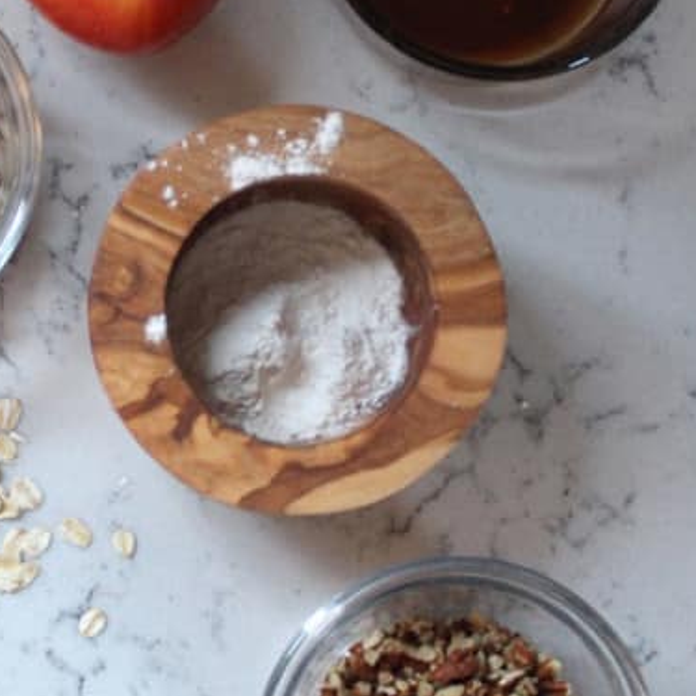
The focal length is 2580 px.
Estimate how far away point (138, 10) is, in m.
0.654
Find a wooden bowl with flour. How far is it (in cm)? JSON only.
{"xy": [297, 310], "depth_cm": 66.8}
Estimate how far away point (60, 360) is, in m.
0.697
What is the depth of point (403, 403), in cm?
64.7
